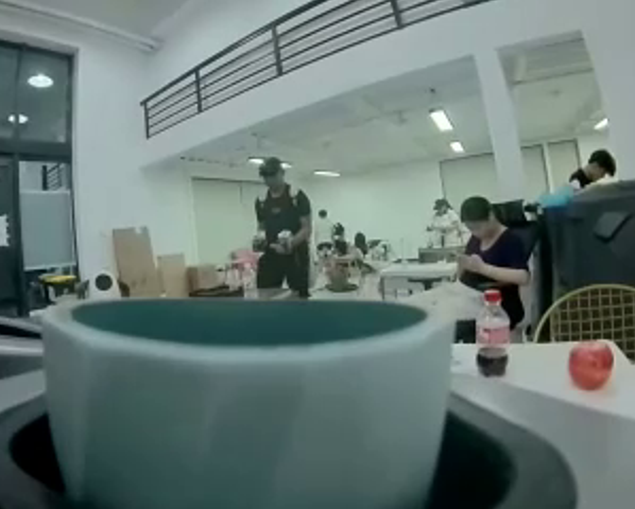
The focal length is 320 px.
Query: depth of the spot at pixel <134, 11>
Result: 403 centimeters
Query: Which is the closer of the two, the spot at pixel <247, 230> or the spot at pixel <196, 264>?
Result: The spot at pixel <196, 264>
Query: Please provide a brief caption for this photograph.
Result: People in a bright indoor workspace
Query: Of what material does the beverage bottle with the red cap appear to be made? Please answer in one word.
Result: Plastic
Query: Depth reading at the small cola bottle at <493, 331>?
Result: 57 centimeters
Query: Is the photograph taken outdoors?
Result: No, it is indoors.
